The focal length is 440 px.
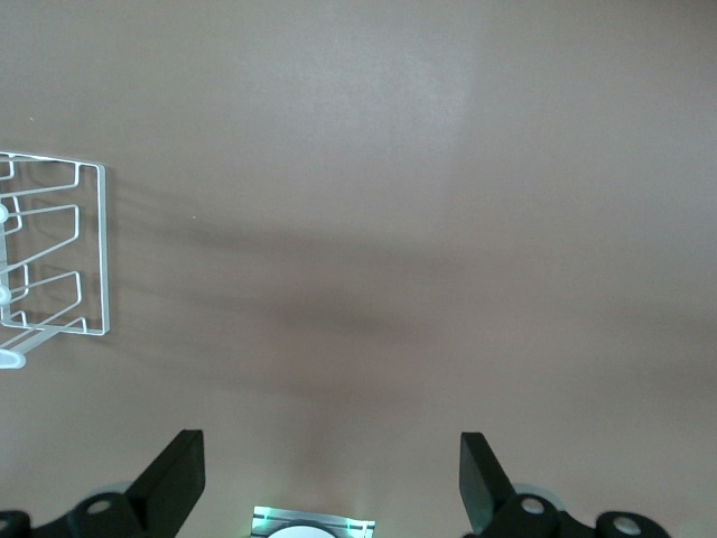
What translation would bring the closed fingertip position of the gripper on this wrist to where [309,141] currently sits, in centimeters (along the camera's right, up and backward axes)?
(-5.4, 22.5, -36.9)

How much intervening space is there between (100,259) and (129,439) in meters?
0.281

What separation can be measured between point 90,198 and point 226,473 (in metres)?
0.444

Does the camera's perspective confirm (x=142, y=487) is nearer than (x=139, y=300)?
Yes

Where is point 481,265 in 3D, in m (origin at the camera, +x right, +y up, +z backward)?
(0.160, 0.012, -0.584)

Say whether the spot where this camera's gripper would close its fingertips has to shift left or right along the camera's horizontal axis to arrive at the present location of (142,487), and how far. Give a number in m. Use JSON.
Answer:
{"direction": "left", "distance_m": 0.048}

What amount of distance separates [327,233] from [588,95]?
0.364 m

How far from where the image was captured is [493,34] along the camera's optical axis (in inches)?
19.84

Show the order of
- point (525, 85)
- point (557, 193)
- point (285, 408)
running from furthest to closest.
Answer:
1. point (285, 408)
2. point (557, 193)
3. point (525, 85)

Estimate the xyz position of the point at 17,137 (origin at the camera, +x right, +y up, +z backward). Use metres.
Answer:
(-0.420, 0.166, -0.525)

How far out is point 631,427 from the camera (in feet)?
2.176

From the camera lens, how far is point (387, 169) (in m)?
0.546

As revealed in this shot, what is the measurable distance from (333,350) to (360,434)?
0.145m

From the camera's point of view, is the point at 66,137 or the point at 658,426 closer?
the point at 66,137

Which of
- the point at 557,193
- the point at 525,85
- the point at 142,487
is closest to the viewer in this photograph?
the point at 142,487

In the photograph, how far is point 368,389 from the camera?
0.633 metres

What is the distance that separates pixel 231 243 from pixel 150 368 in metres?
0.222

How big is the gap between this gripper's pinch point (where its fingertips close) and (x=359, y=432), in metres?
0.519

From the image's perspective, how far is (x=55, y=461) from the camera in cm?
65.6

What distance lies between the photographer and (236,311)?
59.4 centimetres

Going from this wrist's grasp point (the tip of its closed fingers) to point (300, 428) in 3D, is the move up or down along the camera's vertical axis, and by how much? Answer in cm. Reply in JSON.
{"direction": "down", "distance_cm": 17.0}

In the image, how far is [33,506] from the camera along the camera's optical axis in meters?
0.678

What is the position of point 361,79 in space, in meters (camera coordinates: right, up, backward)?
(-0.001, 0.232, -0.515)

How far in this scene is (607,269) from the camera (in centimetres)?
59.0

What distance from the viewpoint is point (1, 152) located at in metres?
0.526

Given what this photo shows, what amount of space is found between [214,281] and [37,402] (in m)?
0.330

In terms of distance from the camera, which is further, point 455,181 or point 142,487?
point 455,181
